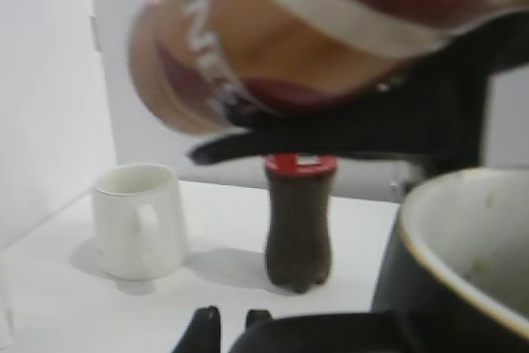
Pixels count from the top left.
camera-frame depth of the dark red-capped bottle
407 millimetres

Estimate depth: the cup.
65 millimetres

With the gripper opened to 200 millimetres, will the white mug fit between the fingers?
yes

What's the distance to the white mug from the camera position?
428 millimetres

